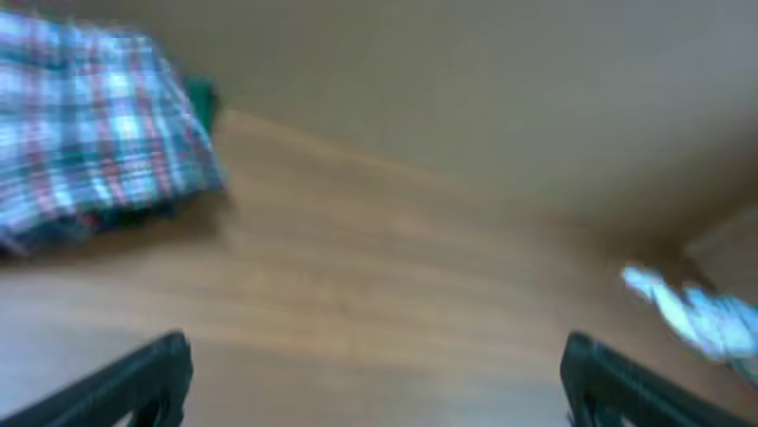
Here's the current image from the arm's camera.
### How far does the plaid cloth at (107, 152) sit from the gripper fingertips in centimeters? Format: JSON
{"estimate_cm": 33.8}

